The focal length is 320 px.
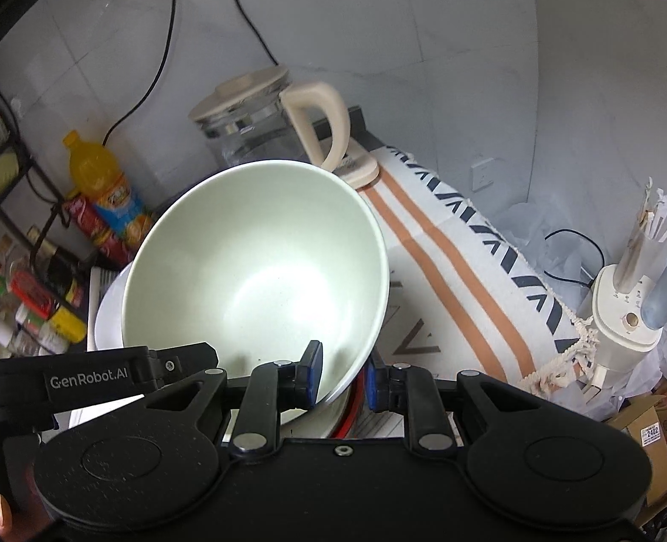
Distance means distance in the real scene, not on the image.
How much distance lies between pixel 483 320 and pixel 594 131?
0.68 m

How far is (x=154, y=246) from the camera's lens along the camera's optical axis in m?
0.16

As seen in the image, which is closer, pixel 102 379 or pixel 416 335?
pixel 102 379

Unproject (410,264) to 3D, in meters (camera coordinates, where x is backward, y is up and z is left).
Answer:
(-0.337, 0.007, -0.083)

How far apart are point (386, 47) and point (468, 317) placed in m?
0.50

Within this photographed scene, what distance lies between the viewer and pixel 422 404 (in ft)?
0.23

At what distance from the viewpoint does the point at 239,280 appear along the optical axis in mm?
192

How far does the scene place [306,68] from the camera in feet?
1.53

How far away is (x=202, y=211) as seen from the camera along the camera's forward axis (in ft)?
0.56

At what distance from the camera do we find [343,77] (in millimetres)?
498

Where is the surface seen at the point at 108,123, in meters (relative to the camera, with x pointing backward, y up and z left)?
(-0.393, 0.251, 0.384)

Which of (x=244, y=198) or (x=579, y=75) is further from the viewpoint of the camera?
(x=579, y=75)

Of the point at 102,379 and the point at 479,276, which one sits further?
the point at 479,276

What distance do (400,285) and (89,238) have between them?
0.55m

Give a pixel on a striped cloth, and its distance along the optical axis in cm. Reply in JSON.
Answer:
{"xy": [462, 257], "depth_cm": 32.1}

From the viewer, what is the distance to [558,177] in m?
0.73

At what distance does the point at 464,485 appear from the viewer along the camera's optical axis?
1.66 inches

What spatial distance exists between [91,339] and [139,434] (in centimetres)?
49.3
